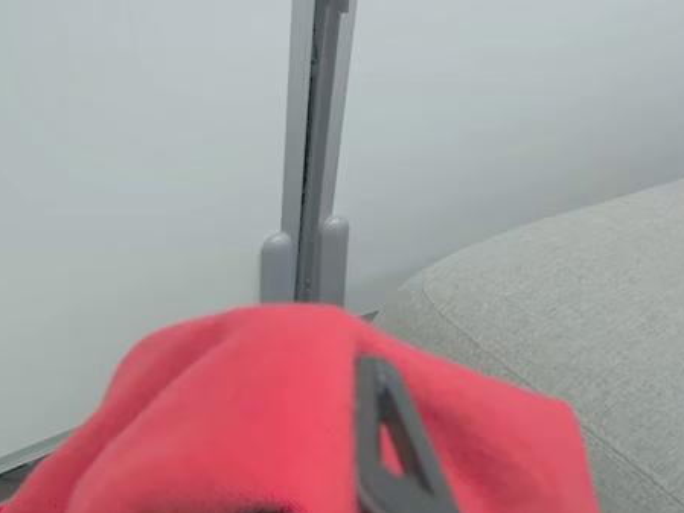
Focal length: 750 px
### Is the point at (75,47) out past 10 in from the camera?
Yes.

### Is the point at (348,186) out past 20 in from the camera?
Yes.

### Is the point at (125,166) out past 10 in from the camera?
Yes.

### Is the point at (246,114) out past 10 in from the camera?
Yes.

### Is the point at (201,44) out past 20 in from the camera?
Yes.

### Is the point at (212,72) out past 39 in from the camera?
No.

